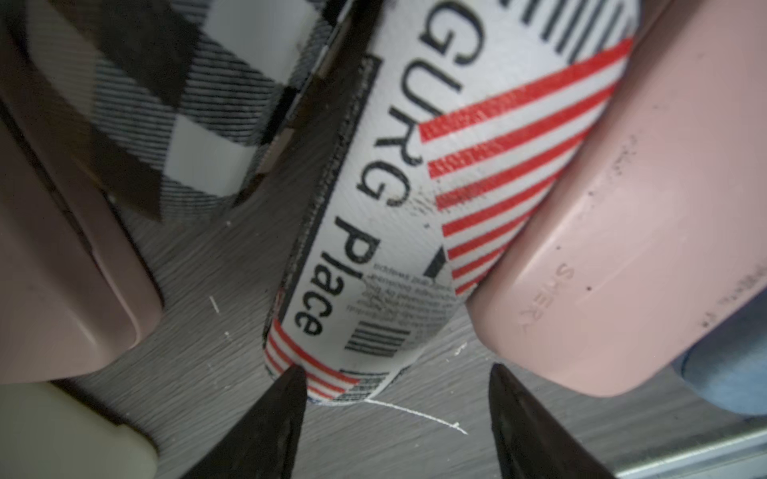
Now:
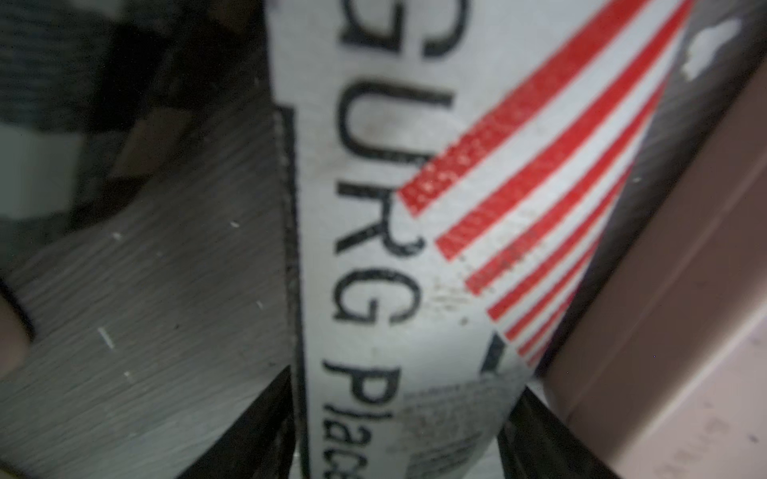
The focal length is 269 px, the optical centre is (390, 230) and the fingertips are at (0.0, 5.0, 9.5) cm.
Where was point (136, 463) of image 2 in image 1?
[227, 413]
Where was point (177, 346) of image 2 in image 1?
[264, 307]
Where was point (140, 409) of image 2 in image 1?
[234, 363]
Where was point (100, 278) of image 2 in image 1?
[214, 256]
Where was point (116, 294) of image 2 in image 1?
[224, 268]
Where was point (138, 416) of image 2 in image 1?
[232, 370]
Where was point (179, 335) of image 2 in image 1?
[267, 297]
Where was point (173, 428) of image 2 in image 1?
[258, 378]
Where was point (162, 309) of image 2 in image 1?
[256, 277]
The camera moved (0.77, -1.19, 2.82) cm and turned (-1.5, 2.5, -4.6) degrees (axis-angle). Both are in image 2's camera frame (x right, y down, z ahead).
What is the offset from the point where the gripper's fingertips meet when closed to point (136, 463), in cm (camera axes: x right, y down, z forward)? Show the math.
In image 1: (227, 413)
Lens distortion: small
With the camera's turn undone = (227, 413) rotated by (1.5, -2.5, 4.6) degrees = (199, 394)
Disparity in y = 394 − 463 = -69 px
Pixels from centre = 394 − 230 = 164 px
Depth = (focal length × move down − pixels from centre × move ahead) / disparity = (269 × (-1.19) − 164 × 2.82) / (-69) = (-320.11 − 462.48) / (-69) = -782.59 / (-69) = 11.3 cm
Right of the camera ≈ -10.7 cm
Down from the camera ≈ 9.2 cm
From the fingertips = (right, down, depth) − fingertips = (-10.7, 9.2, 11.3) − (0.0, 5.0, 9.5) = (-10.7, 4.2, 1.8) cm
Between the fingers? no
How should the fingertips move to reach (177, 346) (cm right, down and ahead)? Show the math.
In image 1: (264, 307)
Lens distortion: small
With the camera's turn undone = (264, 307) rotated by (1.5, -2.5, 4.6) degrees = (245, 290)
Disparity in x = 245 − 177 = 68 px
Pixels from centre = 245 − 390 = -145 px
Depth = (focal length × move right − pixels from centre × move ahead) / disparity = (269 × 0.77 − (-145) × 2.82) / 68 = (207.13 − (-408.9)) / 68 = 616.03 / 68 = 9.1 cm
Right of the camera ≈ -7.2 cm
Down from the camera ≈ 3.7 cm
From the fingertips = (right, down, depth) − fingertips = (-7.2, 3.7, 9.1) − (0.0, 5.0, 9.5) = (-7.2, -1.3, -0.4) cm
Between the fingers? no
